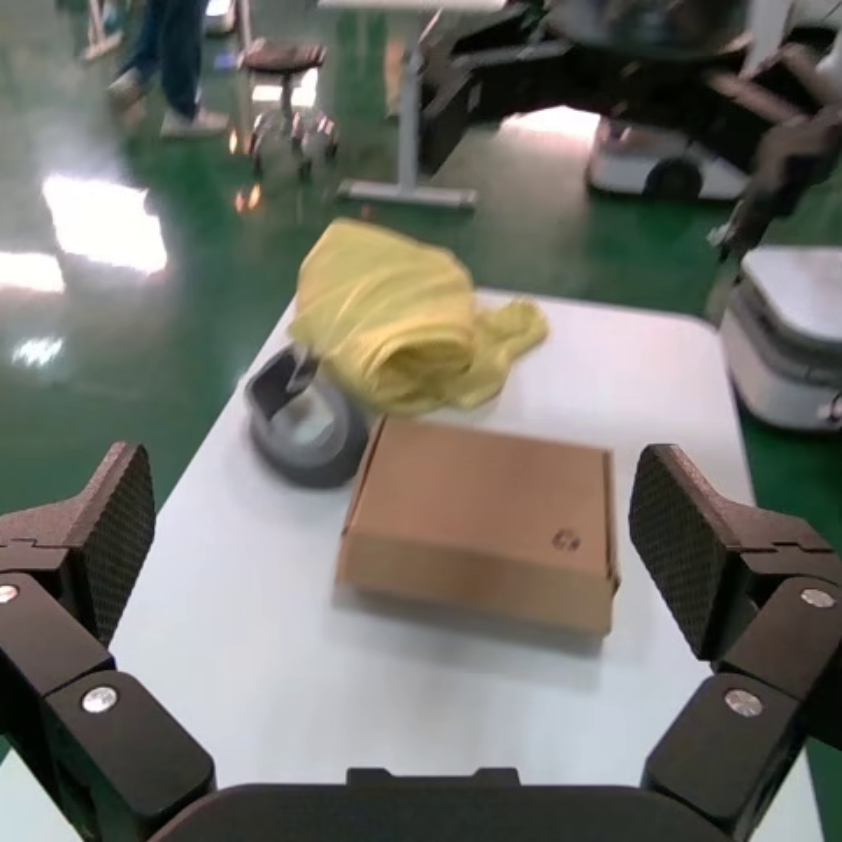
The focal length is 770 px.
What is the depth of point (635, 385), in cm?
97.4
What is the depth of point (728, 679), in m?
0.09
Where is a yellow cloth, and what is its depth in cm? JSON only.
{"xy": [413, 325], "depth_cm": 92.0}
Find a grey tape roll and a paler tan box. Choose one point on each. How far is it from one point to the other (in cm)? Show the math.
Grey tape roll: at (307, 423), depth: about 80.9 cm
Paler tan box: at (481, 516), depth: about 69.0 cm
Gap in the image plane: about 18.4 cm
Depth gap = 80.9 - 69.0 = 11.9 cm
Distance = sqrt(gap in the image plane^2 + depth gap^2) = sqrt(18.4^2 + 11.9^2) = 21.9 cm
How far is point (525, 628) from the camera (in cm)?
64.3
